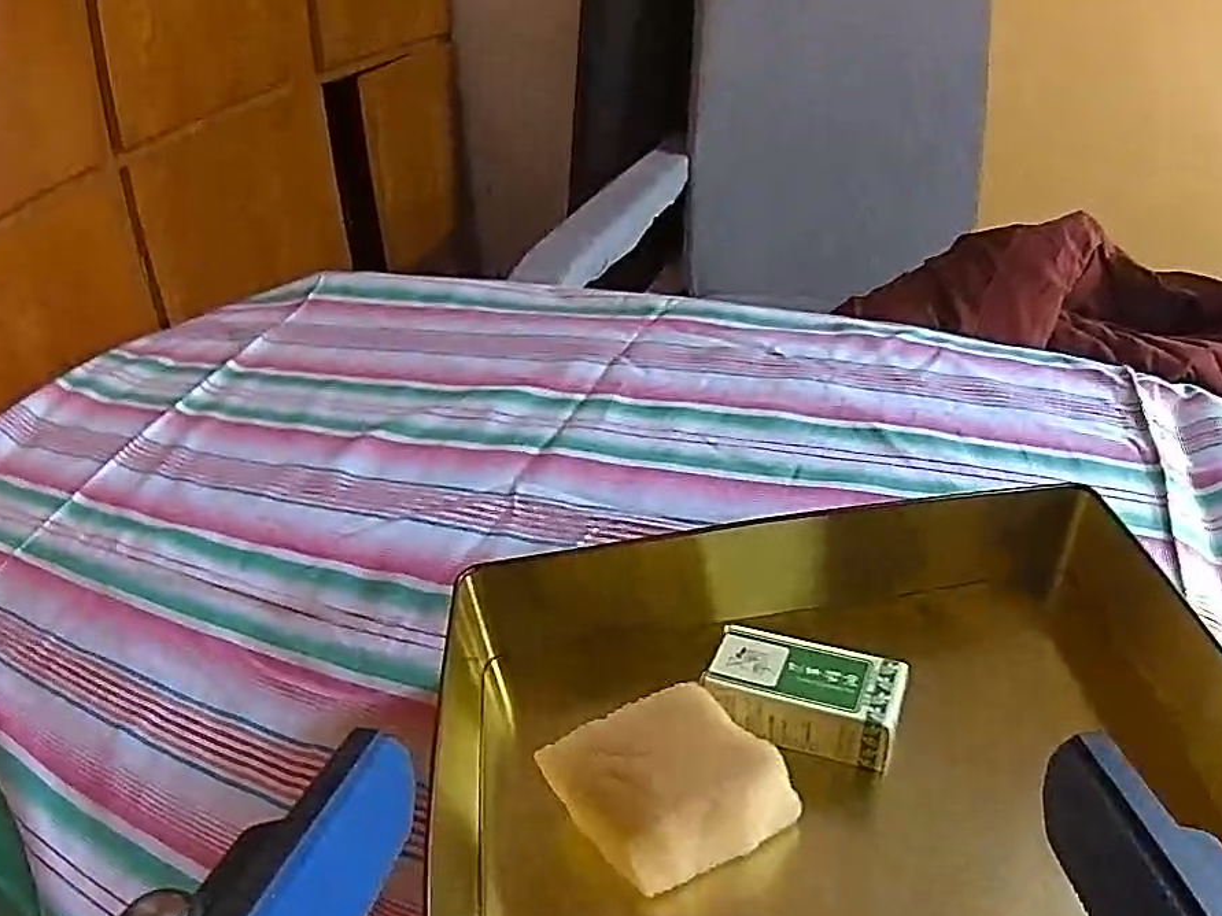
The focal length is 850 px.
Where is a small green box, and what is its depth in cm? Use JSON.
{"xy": [808, 691], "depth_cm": 29.8}
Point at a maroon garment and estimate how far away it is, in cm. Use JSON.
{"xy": [1171, 321], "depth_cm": 63.9}
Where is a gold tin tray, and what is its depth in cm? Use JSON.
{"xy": [486, 911], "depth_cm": 25.7}
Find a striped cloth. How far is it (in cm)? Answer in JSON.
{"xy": [321, 472], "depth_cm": 47.4}
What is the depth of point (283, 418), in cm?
52.8
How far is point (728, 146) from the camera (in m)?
1.040
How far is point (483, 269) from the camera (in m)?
1.505
